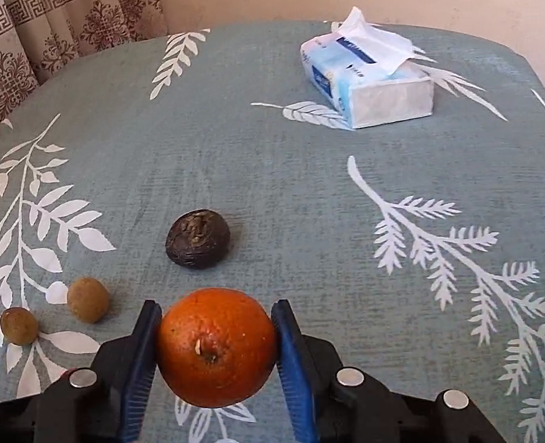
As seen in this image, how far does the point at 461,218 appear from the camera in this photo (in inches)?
9.07

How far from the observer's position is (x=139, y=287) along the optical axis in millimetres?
214

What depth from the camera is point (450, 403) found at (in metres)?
0.067

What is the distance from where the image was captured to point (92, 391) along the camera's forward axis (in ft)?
0.214

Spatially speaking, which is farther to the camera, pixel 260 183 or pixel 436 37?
pixel 436 37

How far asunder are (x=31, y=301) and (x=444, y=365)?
26.6 centimetres

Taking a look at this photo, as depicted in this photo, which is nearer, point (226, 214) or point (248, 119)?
point (226, 214)

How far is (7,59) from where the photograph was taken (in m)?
0.428

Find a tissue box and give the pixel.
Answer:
(369,87)

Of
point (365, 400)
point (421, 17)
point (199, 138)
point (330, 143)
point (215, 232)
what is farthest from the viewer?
point (421, 17)

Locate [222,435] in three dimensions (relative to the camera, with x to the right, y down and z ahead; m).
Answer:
(-0.020, 0.103, 0.150)

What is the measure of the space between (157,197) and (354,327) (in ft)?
0.580

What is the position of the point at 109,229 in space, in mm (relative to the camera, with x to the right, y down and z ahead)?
(-122, 6, 250)

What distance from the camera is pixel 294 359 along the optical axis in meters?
0.087

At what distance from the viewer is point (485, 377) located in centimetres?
15.5

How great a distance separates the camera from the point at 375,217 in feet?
0.780

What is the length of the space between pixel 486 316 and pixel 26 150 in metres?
0.459

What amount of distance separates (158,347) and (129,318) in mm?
116
